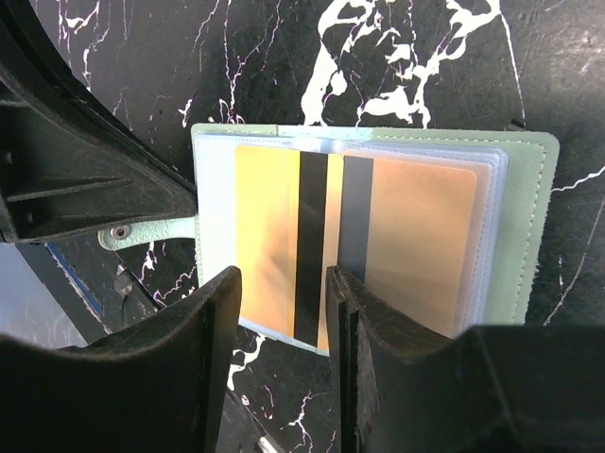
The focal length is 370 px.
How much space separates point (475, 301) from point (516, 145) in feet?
0.17

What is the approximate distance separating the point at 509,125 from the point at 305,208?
3.06 inches

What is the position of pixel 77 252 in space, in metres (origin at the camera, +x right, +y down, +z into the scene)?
(-0.192, 0.019, 0.314)

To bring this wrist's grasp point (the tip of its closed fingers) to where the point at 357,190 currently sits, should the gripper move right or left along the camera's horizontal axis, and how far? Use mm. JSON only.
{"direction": "right", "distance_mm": 28}

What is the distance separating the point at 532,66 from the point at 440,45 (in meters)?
0.03

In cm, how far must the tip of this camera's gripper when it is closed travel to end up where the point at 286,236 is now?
1.9

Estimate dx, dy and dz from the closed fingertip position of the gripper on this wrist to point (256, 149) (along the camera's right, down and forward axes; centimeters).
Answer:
(-1.2, -5.1, 1.1)

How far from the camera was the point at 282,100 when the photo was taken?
0.16m

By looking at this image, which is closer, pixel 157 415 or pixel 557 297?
pixel 157 415

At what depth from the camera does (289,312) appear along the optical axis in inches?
6.78

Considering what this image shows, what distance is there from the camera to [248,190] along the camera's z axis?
0.17m

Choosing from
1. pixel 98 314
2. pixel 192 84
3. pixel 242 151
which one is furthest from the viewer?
pixel 98 314

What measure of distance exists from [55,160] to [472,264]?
171 millimetres

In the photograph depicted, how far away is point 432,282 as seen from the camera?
0.13 m

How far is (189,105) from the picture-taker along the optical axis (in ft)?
0.63

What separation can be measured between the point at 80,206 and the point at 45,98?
2.07 inches

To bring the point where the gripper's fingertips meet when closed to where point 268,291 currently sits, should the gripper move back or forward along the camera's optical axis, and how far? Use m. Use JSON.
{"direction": "forward", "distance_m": 0.027}

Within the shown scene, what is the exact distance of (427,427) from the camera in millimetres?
52

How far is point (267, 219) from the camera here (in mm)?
167

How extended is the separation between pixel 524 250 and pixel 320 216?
7.2 cm

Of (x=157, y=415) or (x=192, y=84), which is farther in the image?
(x=192, y=84)

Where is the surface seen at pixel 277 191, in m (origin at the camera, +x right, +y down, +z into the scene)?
(-0.011, -0.017, 0.160)

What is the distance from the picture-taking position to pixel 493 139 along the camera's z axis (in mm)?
116

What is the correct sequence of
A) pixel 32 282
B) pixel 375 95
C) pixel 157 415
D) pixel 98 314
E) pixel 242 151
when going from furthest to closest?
pixel 32 282 > pixel 98 314 > pixel 242 151 > pixel 375 95 > pixel 157 415

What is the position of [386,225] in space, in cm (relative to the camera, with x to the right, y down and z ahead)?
(3.0, -0.2, 13.6)

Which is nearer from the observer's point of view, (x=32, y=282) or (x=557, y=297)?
(x=557, y=297)

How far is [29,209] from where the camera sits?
165 mm
